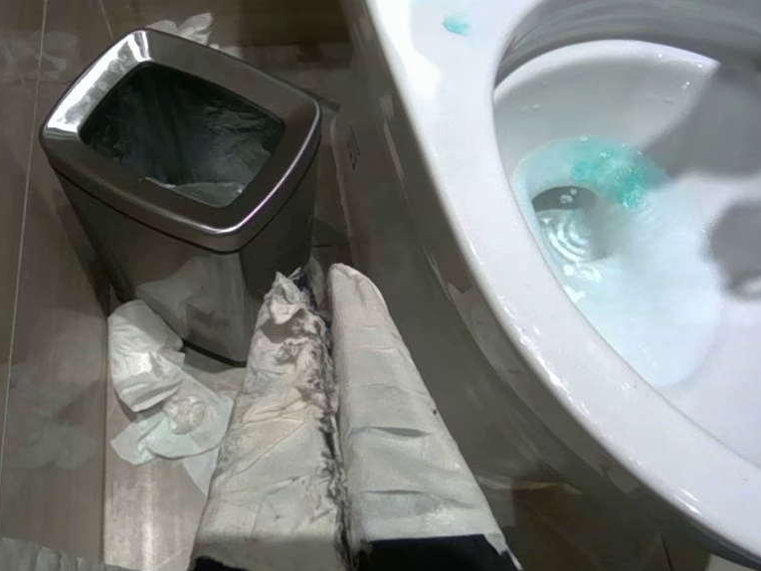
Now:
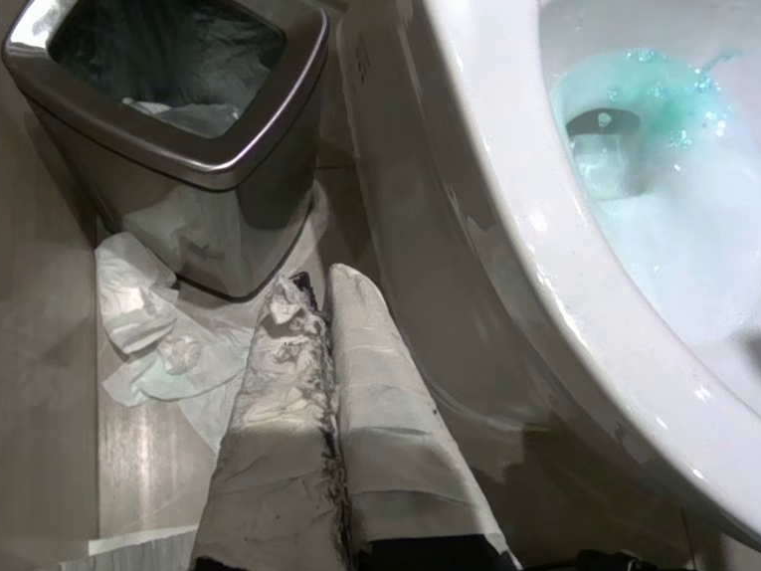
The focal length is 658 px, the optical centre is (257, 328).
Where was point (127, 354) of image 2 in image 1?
[135, 413]
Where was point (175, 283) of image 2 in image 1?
[182, 347]
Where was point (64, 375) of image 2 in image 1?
[74, 434]
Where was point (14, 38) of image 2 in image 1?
[50, 124]
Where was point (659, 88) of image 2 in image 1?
[608, 166]
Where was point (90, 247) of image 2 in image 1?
[103, 315]
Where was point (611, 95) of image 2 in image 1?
[568, 173]
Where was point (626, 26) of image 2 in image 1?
[576, 116]
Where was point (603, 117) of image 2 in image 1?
[565, 197]
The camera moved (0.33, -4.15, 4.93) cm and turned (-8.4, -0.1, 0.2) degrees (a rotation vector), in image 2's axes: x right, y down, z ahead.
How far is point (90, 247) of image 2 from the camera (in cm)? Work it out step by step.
Same point in image 1: (103, 315)
Lens distortion: small
With the camera's turn undone = (103, 315) rotated by (8.4, 0.1, -0.2) degrees = (102, 218)
Shift in y = 218 - 247 = -29 px
Pixels from centre = 218 - 328 = -110 px
Depth = (focal length * move down - pixels from centre * move ahead) / shift = (658 * (-4.15) - (-110) * 4.93) / (-29) = (-2730.7 - (-542.3)) / (-29) = -2188.4 / (-29) = 75.5 cm
